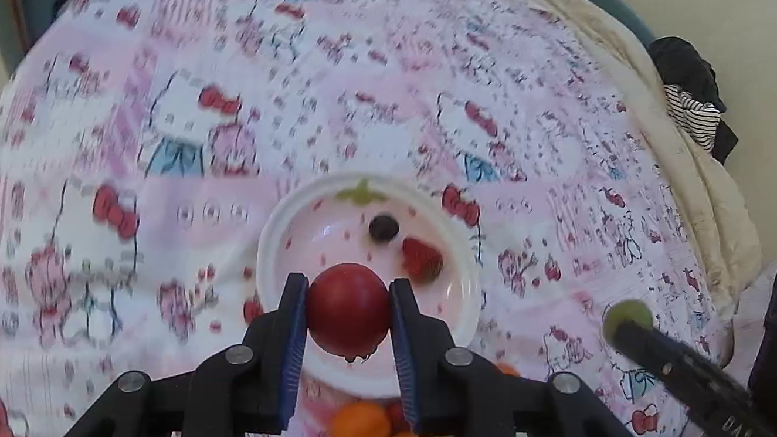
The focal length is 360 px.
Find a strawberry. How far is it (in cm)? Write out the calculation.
Position in the image: (421, 258)
Edge pixels: (422, 240), (422, 285)
Apparent span = 285 - 240 = 45 px
Physical span ~ 4.1 cm
Depth = focal length * physical span / apparent span = 360 * 4.1 / 45 = 32.8 cm
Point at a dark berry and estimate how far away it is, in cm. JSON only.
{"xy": [383, 226], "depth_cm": 32.5}
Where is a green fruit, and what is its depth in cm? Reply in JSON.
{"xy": [630, 314], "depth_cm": 14.7}
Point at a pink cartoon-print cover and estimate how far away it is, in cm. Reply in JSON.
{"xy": [109, 172], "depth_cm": 24.7}
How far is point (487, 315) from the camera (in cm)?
31.1
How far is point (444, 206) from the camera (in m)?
0.365
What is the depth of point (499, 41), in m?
0.618
